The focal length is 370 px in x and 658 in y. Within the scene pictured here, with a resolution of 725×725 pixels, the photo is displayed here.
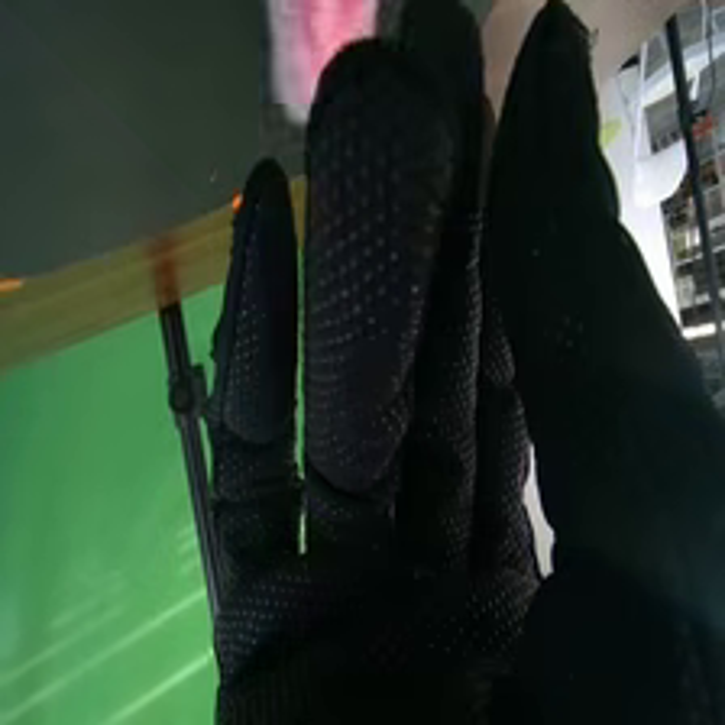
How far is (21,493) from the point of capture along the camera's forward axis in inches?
39.81

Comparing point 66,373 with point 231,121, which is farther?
point 66,373

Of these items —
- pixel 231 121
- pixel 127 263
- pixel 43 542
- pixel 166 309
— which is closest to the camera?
pixel 231 121

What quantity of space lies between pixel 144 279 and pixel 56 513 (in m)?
1.050

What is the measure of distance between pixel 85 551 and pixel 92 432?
19.4cm

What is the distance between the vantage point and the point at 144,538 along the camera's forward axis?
1.087 metres

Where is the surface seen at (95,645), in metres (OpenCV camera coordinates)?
(-0.779, 0.462, 1.043)

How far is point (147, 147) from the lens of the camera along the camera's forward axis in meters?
0.189

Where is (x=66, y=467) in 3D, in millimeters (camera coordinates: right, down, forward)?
(-865, 174, 1045)

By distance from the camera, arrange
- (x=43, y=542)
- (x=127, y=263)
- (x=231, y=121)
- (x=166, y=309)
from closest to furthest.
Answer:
(x=231, y=121), (x=127, y=263), (x=166, y=309), (x=43, y=542)

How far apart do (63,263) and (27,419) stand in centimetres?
110.3

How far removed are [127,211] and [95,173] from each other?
0.035 metres

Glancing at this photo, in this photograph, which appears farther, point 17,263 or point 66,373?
point 66,373

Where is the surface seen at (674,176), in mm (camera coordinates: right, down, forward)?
(1743, -584, 2048)

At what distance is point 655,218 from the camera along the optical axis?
253.7 centimetres

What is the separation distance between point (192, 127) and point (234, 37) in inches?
1.83

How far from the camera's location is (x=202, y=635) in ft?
3.647

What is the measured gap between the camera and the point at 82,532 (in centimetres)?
104.8

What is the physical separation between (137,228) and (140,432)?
1.031m

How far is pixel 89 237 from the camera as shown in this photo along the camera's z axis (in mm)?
225

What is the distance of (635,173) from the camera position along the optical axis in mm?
2108

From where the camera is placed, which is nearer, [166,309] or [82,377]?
[166,309]

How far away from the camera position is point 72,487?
1046 millimetres
